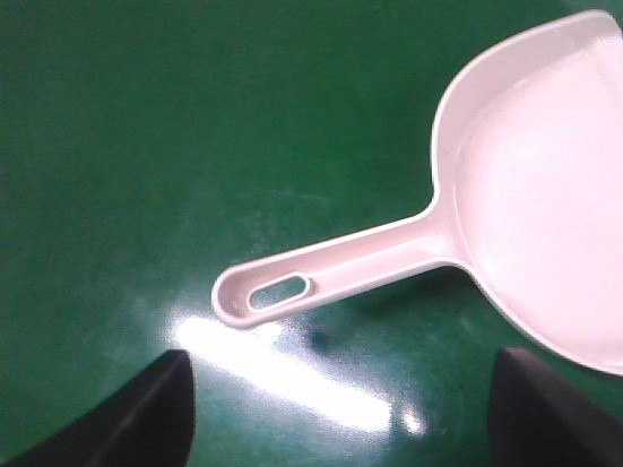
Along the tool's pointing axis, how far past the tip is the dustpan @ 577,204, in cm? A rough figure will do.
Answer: About 23 centimeters.
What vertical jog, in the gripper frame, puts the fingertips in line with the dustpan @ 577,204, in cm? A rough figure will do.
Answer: Go 3 centimeters down.
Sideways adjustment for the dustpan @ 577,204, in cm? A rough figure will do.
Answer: Best guess: 15 centimeters to the right.
